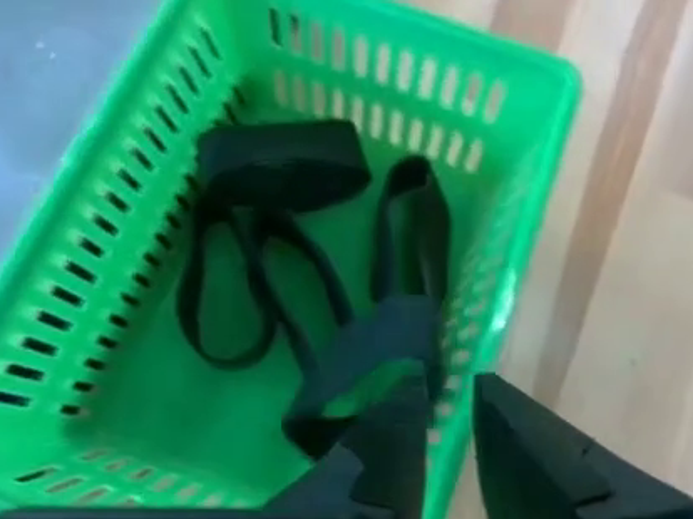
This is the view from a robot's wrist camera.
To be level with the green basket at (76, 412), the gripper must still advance 1.6 in.
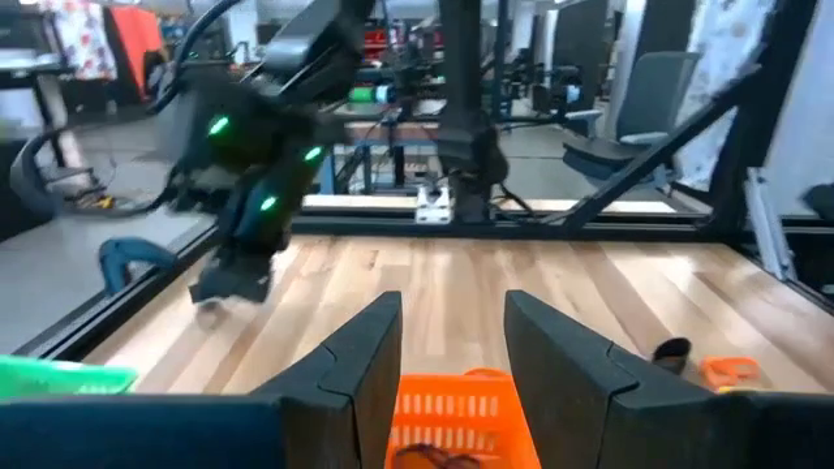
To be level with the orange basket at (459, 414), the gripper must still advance 4.8 in.
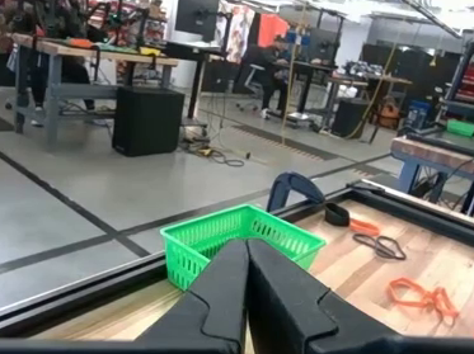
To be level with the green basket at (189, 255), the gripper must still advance 9.5 in.
